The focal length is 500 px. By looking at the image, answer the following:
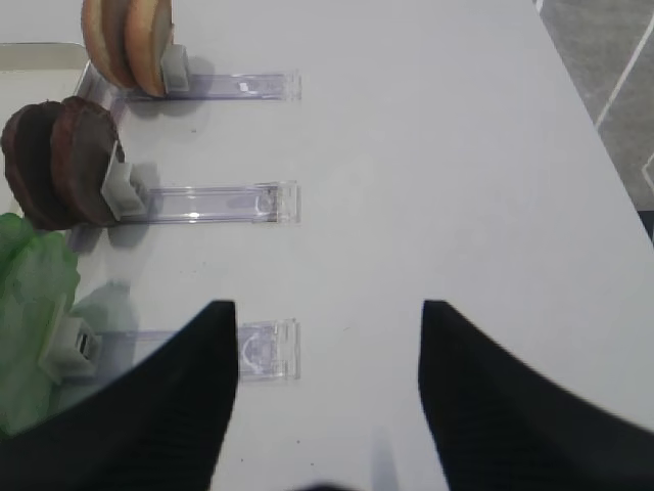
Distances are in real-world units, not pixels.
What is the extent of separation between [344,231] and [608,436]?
1.006 ft

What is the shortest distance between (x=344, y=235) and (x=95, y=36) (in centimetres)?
22.9

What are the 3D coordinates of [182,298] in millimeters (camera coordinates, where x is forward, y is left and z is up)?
(331, 98, -45)

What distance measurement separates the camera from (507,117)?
0.458 metres

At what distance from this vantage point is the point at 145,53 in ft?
1.234

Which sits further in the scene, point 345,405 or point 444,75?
point 444,75

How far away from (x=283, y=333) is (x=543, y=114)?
31.8 cm

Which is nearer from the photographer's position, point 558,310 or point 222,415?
point 222,415

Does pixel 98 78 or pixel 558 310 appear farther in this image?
pixel 98 78

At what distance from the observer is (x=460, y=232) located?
0.377 meters

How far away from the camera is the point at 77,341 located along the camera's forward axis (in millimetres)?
272

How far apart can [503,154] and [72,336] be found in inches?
13.78

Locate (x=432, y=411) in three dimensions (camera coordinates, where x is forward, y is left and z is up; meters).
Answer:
(0.111, -0.023, -0.040)

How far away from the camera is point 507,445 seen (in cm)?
7.3

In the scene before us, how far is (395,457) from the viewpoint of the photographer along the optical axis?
283 millimetres

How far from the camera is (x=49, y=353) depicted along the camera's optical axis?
0.858 feet

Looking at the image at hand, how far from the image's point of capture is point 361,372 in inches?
12.12
